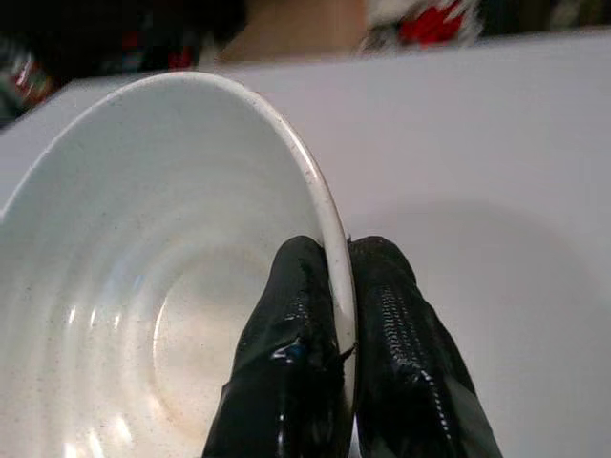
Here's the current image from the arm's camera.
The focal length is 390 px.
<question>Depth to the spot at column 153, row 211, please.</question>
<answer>15.6 centimeters</answer>
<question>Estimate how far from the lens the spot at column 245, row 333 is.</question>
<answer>6.9 centimeters</answer>
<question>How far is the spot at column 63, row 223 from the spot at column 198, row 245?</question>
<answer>5.7 centimeters</answer>
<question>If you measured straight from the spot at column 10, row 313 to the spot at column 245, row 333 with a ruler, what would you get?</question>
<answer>13.6 centimeters</answer>
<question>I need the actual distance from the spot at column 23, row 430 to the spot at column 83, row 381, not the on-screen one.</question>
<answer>2.5 centimeters</answer>
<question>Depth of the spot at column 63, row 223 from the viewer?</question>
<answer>15.6 centimeters</answer>
